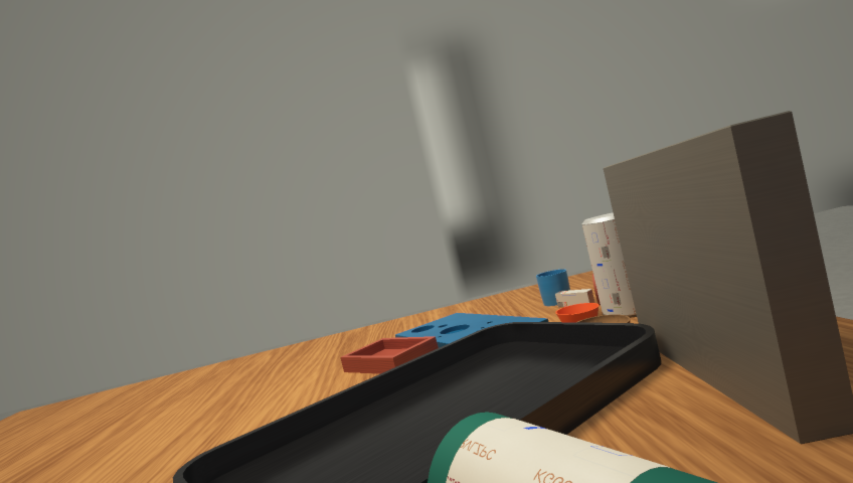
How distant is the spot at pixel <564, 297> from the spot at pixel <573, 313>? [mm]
64 mm
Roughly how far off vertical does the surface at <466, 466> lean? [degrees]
48°
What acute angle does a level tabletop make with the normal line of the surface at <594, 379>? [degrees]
1°
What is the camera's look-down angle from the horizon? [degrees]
2°
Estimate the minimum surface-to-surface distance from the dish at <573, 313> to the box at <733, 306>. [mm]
116 mm
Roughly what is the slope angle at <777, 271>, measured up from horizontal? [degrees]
90°
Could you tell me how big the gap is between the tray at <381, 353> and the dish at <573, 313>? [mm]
156 mm
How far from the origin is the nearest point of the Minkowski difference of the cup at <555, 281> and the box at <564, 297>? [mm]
5 mm
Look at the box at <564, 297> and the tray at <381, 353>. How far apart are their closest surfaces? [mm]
201 mm
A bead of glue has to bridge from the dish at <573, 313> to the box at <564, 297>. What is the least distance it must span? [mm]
40 mm
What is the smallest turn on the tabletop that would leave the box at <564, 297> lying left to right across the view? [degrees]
46°
